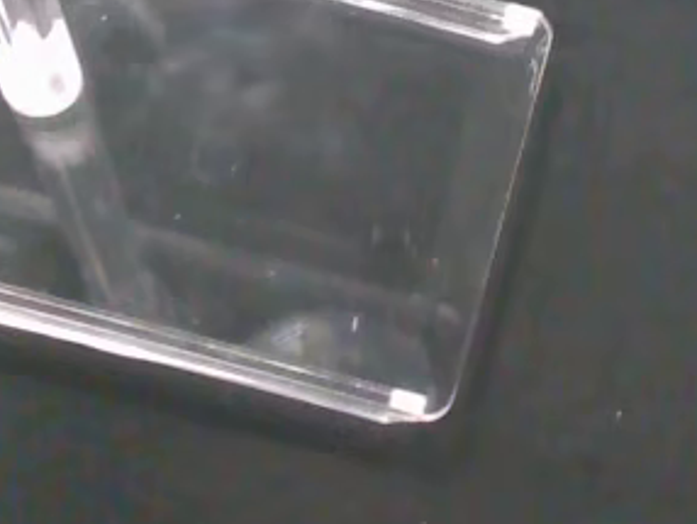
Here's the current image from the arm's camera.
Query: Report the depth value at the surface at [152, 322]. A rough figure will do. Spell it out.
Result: three hundred two millimetres
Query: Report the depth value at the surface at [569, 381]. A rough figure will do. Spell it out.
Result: three hundred millimetres
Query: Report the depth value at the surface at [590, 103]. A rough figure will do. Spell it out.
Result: three hundred twenty-three millimetres
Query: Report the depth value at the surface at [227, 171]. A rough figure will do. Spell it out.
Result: three hundred fourteen millimetres
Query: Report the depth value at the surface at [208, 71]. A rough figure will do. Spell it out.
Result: three hundred twenty-two millimetres
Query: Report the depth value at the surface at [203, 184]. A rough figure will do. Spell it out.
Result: three hundred thirteen millimetres
